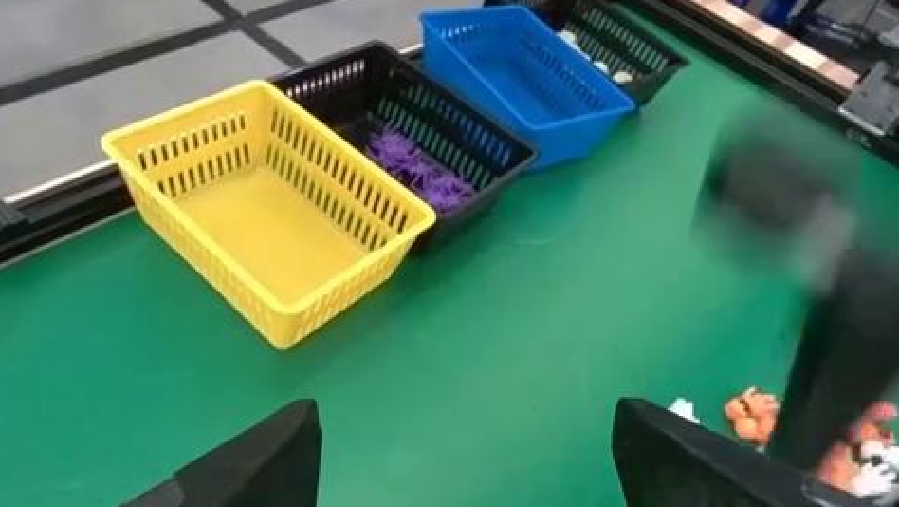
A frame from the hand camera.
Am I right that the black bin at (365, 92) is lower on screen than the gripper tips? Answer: no
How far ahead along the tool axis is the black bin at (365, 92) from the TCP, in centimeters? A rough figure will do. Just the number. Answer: 37
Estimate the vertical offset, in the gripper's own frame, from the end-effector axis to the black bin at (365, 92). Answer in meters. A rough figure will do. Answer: up by 0.06
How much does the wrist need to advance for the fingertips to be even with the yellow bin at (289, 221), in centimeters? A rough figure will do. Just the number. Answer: 28
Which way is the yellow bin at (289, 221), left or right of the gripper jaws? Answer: left
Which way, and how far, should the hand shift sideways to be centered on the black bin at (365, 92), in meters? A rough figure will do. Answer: left by 0.04
